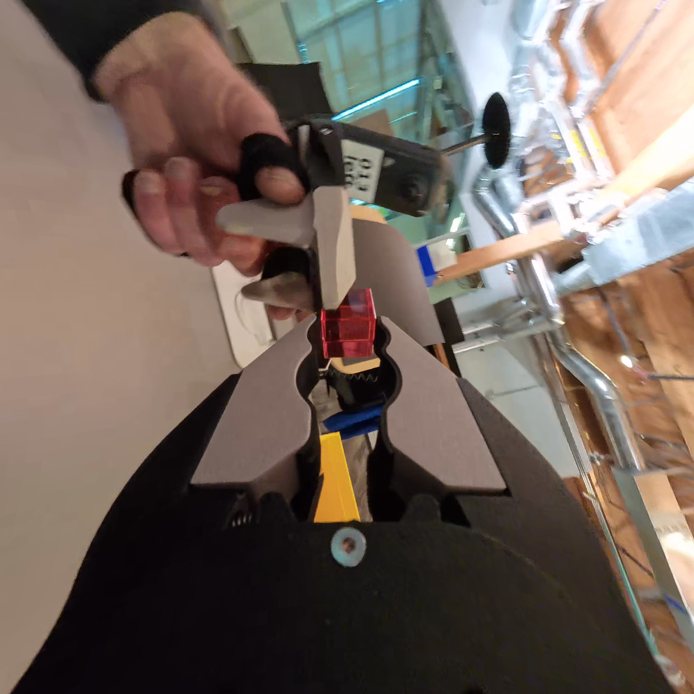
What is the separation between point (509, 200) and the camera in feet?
11.105

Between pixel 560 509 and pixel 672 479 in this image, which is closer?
pixel 560 509

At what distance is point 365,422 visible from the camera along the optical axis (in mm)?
2102

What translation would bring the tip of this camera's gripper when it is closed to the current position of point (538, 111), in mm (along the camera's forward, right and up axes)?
(2555, 1776, 2171)

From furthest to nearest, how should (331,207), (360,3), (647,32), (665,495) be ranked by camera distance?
(360,3) → (665,495) → (647,32) → (331,207)

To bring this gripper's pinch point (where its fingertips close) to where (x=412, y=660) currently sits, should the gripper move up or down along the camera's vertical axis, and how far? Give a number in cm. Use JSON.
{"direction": "down", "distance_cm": 5.6}

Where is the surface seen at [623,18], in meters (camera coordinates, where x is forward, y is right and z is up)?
(2.381, 2.262, 2.685)

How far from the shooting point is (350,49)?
15.138ft

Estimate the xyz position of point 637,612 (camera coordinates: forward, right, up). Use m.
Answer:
(3.690, 3.685, -3.365)

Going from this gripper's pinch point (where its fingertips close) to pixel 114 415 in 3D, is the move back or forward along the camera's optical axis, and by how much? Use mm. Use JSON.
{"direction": "forward", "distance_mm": 120}

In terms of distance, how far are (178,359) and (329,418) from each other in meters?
1.806

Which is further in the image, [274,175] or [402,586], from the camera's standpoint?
[274,175]

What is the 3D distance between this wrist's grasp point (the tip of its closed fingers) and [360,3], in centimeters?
622.6

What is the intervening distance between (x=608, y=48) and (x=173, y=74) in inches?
165.97

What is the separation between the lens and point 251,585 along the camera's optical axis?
45 mm

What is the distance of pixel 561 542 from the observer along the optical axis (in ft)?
0.177

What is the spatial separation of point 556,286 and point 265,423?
12.063ft

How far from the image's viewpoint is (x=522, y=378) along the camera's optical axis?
174.81 inches

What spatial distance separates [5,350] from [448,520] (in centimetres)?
30.9

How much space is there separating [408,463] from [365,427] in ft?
6.823

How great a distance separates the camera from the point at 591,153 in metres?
2.556

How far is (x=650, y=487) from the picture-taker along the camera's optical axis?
8.696 feet

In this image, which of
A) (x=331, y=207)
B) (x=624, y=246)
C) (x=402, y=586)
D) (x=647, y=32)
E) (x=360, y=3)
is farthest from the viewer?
(x=360, y=3)

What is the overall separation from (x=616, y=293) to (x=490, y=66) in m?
2.669

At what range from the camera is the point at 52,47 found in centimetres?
32.4

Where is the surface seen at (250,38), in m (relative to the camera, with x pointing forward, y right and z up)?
(4.135, -1.368, 4.381)
